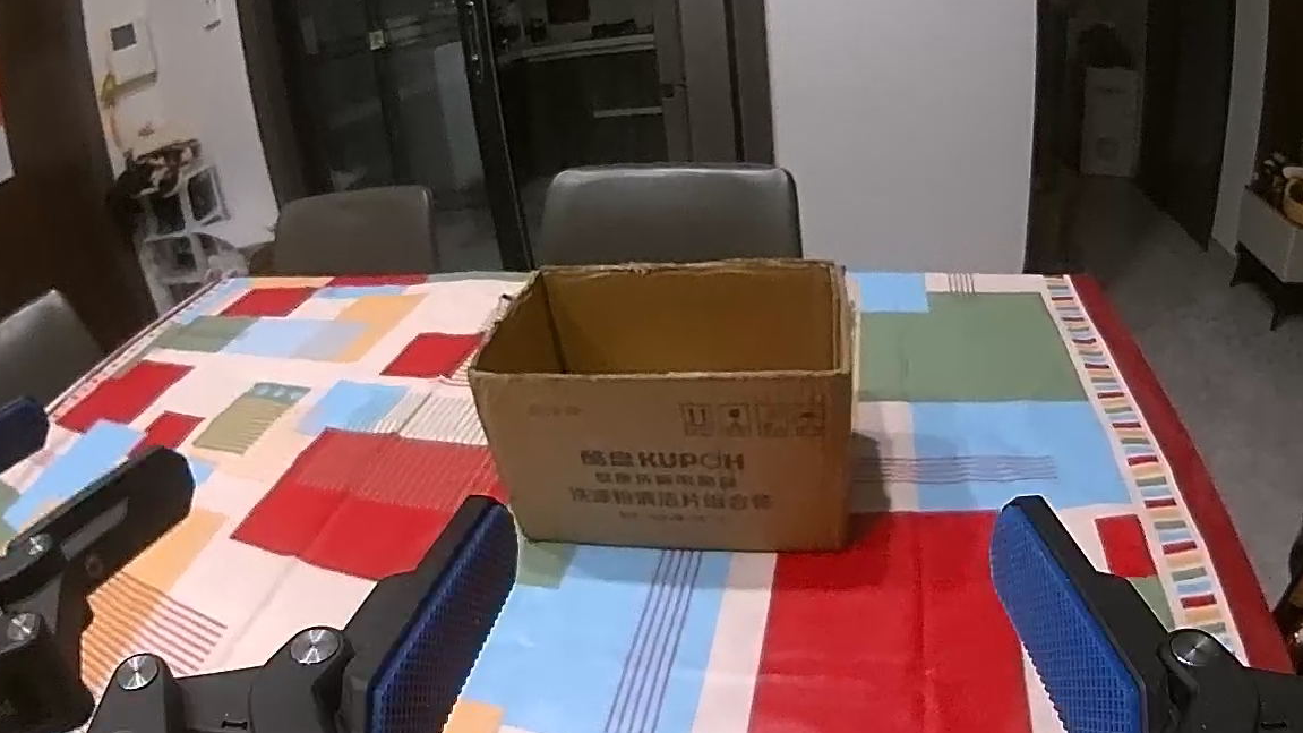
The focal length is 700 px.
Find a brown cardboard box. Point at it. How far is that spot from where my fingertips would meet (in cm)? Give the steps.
Where the fingertips would meet: at (759, 498), depth ≈ 12.9 cm
Brown cardboard box: at (652, 407), depth ≈ 39.9 cm
Forward = object depth − fingertip depth = 39.9 − 12.9 = 27.0 cm
Right of the fingertips ≈ -6.0 cm
Down from the fingertips ≈ 2.2 cm
Straight-line distance = √(forward² + right² + down²) = √(27.0² + (-6.0)² + 2.2²) = 27.7 cm
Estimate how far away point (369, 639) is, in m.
0.07
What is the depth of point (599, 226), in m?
0.96
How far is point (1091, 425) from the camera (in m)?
0.54
